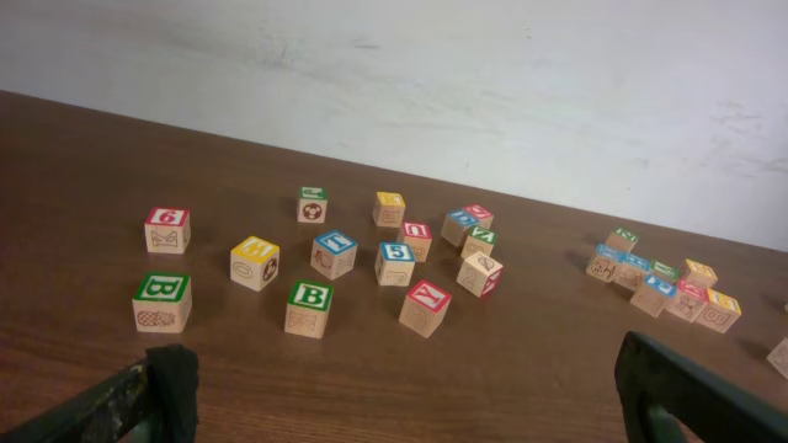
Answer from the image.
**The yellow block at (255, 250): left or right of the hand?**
Left.

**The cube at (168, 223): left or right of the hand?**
Left.

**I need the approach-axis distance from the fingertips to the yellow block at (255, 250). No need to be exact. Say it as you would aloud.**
Two hundred twenty-five millimetres.

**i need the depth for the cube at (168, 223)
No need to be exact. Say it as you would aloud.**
Three hundred forty-seven millimetres.

